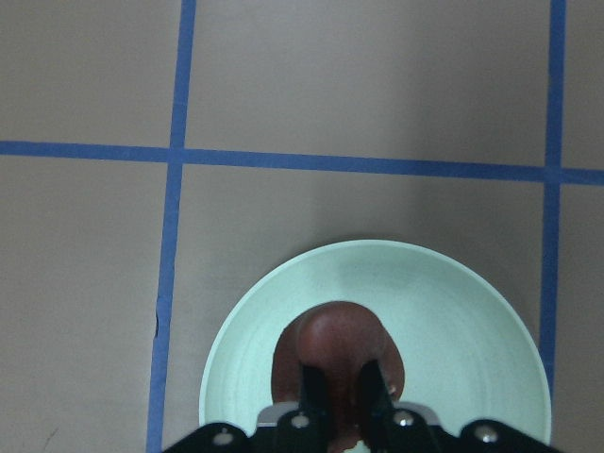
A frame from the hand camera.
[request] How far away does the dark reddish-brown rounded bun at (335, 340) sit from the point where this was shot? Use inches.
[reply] around 5.7 inches
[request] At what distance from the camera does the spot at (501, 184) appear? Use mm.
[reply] around 277 millimeters
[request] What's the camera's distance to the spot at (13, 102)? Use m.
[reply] around 0.294 meters
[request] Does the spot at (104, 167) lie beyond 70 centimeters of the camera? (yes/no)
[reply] no
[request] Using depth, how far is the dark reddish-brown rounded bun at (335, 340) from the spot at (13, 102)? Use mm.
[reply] around 284 millimeters
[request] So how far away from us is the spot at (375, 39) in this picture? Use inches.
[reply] around 11.2 inches
